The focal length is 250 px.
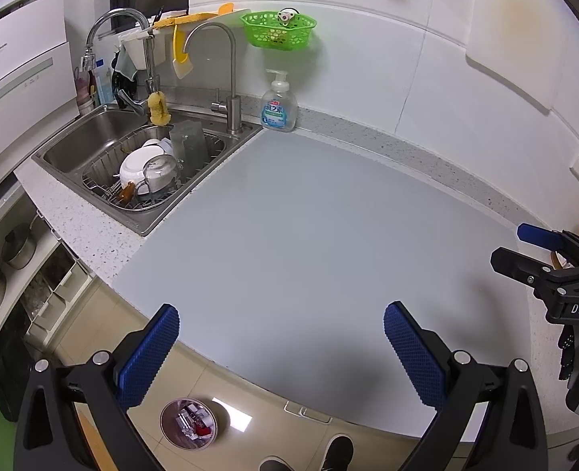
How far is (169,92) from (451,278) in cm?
91.2

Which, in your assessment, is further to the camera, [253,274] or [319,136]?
[319,136]

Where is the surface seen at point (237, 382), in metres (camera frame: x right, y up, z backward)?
(-0.219, -0.627, -0.902)

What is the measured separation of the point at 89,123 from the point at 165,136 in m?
0.464

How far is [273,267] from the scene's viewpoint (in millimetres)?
326

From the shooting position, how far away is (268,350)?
10.06 inches

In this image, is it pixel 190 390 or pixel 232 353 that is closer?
pixel 232 353

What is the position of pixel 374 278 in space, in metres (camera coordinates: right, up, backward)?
(0.122, -0.061, -0.331)

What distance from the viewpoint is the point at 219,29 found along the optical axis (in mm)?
452

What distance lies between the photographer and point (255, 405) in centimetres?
84.5

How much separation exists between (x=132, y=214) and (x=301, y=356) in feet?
1.150

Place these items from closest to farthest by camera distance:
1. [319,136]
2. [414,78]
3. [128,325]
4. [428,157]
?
1. [414,78]
2. [428,157]
3. [319,136]
4. [128,325]

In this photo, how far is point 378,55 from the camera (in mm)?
392

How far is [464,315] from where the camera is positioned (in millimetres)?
300

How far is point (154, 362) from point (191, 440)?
100.4 centimetres

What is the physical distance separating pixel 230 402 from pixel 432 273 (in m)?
0.934

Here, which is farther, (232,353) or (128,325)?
(128,325)

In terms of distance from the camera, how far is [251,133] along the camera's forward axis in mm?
540

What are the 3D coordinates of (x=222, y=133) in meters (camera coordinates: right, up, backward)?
(-0.163, 0.250, -0.552)

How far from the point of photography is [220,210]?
0.382 meters

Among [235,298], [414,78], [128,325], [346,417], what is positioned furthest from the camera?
[128,325]

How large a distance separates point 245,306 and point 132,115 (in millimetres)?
807

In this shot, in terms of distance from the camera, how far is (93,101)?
2.224 feet
